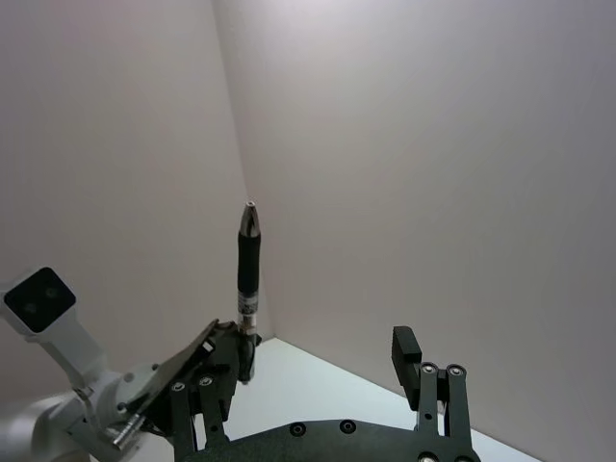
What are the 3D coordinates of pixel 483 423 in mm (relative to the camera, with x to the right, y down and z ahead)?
(269, 291, 570)

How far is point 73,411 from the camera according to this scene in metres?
0.373

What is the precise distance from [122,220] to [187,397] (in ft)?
2.404

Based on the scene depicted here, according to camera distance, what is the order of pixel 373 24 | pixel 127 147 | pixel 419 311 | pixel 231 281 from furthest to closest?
pixel 231 281 > pixel 127 147 > pixel 419 311 > pixel 373 24

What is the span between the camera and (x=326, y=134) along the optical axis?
27.51 inches

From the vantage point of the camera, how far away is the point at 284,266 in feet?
3.119

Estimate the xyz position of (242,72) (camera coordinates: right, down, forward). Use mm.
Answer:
(-150, -373, 886)

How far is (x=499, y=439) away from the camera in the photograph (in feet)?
1.815

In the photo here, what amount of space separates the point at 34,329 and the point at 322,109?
55.4 cm

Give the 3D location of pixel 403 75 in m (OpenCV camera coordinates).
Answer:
(0.141, -0.225, 0.544)

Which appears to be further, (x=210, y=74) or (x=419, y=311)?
(x=210, y=74)

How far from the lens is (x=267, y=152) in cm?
89.0

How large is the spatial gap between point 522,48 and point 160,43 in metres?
0.690

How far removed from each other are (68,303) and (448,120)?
1.592 ft

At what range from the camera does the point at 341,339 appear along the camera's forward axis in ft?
2.688

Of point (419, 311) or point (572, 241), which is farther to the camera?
point (419, 311)

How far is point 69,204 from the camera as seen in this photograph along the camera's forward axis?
2.366ft

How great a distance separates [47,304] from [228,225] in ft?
2.055

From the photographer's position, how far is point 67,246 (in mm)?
727

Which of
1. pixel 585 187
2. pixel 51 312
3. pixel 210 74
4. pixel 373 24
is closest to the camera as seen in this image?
pixel 51 312

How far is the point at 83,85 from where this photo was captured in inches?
28.12

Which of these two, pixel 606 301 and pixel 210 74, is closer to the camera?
pixel 606 301

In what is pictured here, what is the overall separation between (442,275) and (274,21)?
0.571m
